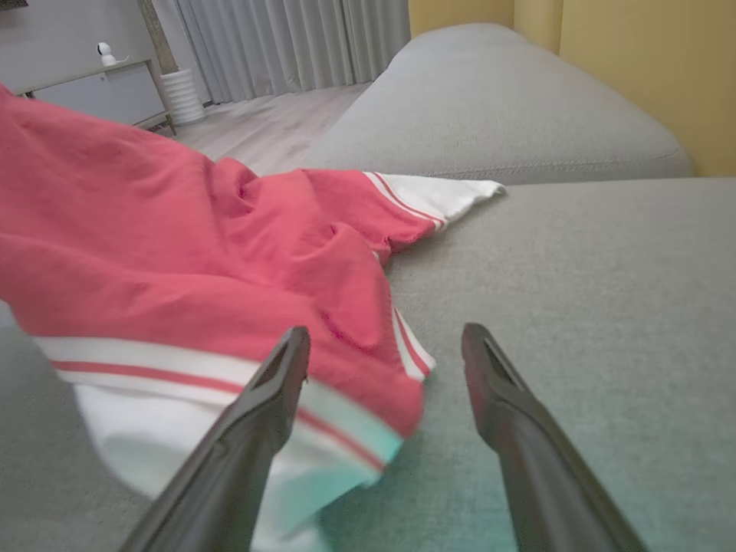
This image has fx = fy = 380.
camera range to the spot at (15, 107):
20.3 centimetres
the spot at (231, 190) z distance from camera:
24.1 centimetres
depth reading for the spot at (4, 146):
18.7 centimetres
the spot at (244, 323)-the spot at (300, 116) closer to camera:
The spot at (244, 323)
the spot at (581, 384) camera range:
14.8 centimetres
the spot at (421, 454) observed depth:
13.6 centimetres
